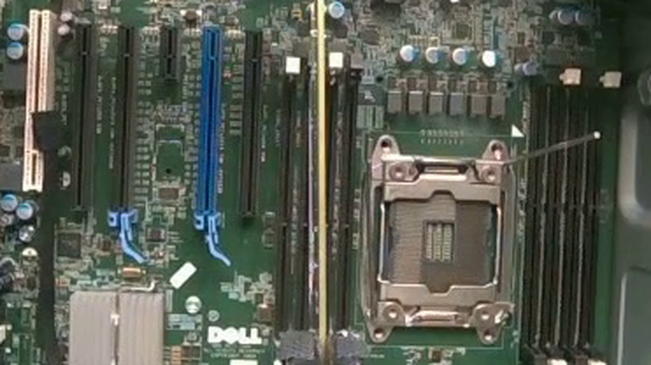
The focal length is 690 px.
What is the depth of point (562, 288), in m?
0.347
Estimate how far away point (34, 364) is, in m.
0.339
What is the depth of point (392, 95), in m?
0.339
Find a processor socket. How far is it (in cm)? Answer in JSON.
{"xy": [437, 211], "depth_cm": 34.4}
